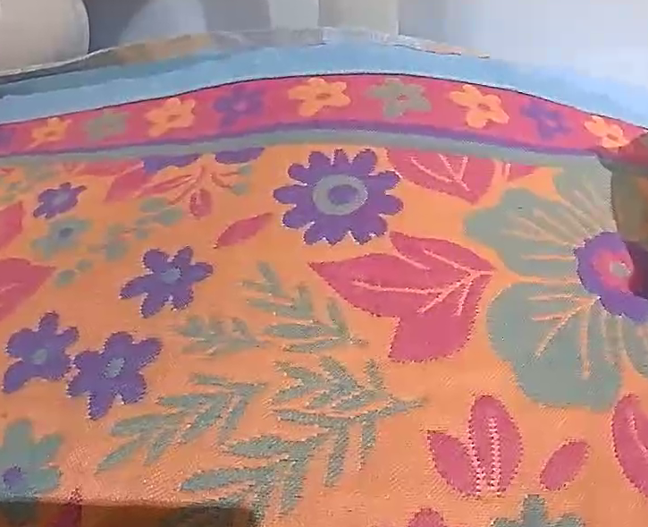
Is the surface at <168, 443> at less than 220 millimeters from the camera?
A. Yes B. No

A. Yes

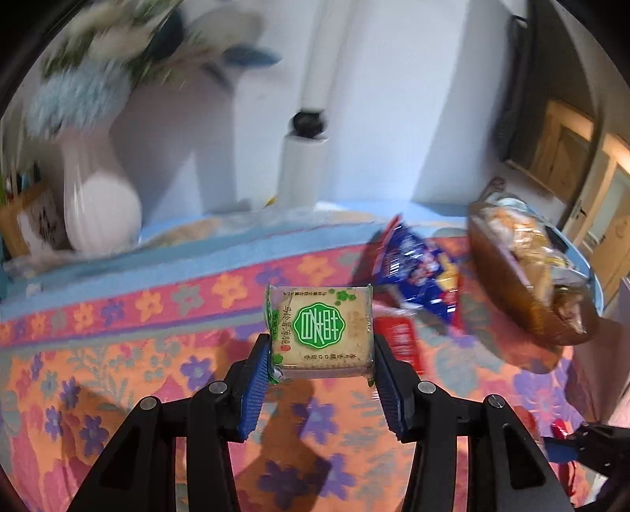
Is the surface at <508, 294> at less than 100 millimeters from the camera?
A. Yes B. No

B. No

